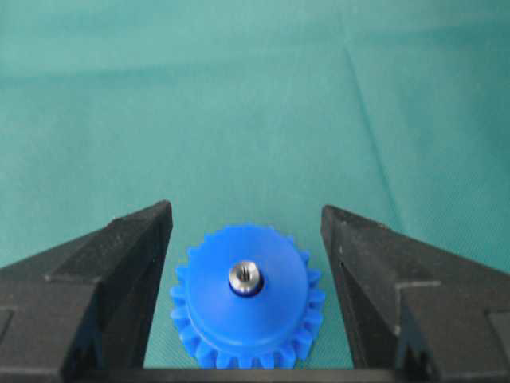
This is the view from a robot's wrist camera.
How wide must the gripper open to fit around the silvery shaft at <245, 277>, in m?

~0.013 m

how far apart the gear at <246, 324> and the silvery shaft at <245, 277>
In m, please.

~0.018 m

Give me the range from the camera to the silvery shaft at <245, 277>. In m, please.

~0.200 m

